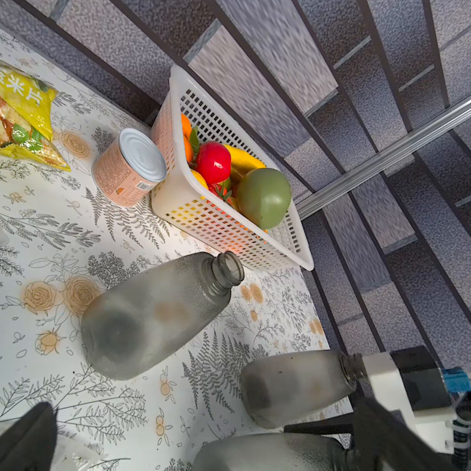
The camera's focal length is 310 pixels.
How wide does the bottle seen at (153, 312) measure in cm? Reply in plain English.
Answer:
The width across the bottle seen at (153, 312) works out to 6.5 cm.
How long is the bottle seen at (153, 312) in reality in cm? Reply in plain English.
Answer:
The longest visible dimension of the bottle seen at (153, 312) is 15.5 cm.
